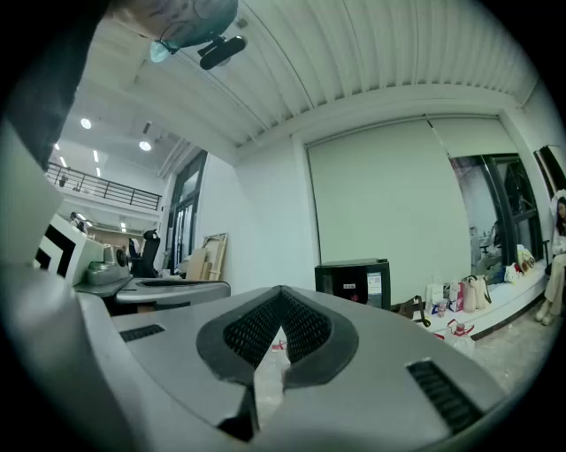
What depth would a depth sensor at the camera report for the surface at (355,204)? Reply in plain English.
That's 1.33 m.

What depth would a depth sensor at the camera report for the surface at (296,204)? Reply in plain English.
That's 1.50 m.

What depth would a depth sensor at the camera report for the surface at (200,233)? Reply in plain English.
That's 2.44 m.

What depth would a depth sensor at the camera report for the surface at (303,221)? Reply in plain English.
That's 1.41 m.

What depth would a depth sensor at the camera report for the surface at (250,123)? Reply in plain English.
That's 1.69 m.

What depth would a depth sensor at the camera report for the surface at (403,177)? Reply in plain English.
That's 1.10 m.

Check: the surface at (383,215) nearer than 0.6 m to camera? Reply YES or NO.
NO

